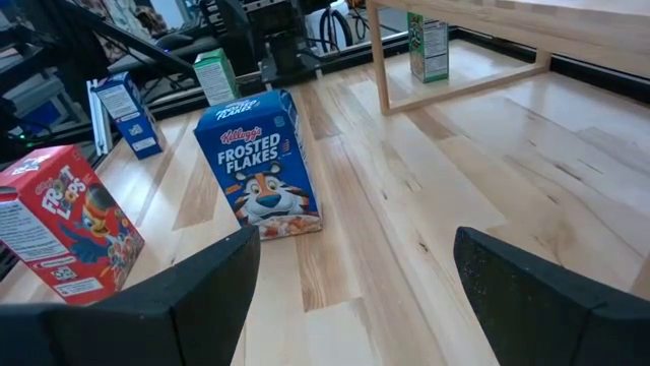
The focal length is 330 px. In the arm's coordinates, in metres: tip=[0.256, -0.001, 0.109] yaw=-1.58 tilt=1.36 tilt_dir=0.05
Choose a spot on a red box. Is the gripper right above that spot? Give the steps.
Red box: pixel (68, 232)
Going straight down, the gripper lands: below the image
Gap right in the image ≈ -0.234 m
Gap up in the image ≈ 0.114 m
Image right, in the arm's axes = (cos(yaw), sin(yaw)) = (cos(-1.58), sin(-1.58)) = (-0.009, -1.000)
Image up, in the arm's axes = (-sin(yaw), cos(yaw)) = (1.000, -0.009)
Move = gap right × image right + gap up × image up = -0.234 × (-0.009, -1.000) + 0.114 × (1.000, -0.009) = (0.116, 0.233) m
Target = tip + move = (0.256, -0.001) + (0.116, 0.233) = (0.372, 0.232) m
Length of the move = √(0.116² + 0.233²) = 0.260 m
Lined up (within 0.02 m)? 0.260 ≥ 0.02, so no
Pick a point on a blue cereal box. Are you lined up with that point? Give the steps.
Blue cereal box: pixel (247, 132)
Going straight down, the gripper lands: below the image
Gap right in the image ≈ -0.078 m
Gap up in the image ≈ 0.150 m
Image right, in the arm's axes = (cos(yaw), sin(yaw)) = (cos(-1.58), sin(-1.58)) = (-0.009, -1.000)
Image up, in the arm's axes = (-sin(yaw), cos(yaw)) = (1.000, -0.009)
Move = gap right × image right + gap up × image up = -0.078 × (-0.009, -1.000) + 0.150 × (1.000, -0.009) = (0.151, 0.077) m
Target = tip + move = (0.256, -0.001) + (0.151, 0.077) = (0.407, 0.076) m
Length of the move = √(0.151² + 0.077²) = 0.169 m
Lined up (within 0.02 m)? 0.169 ≥ 0.02, so no
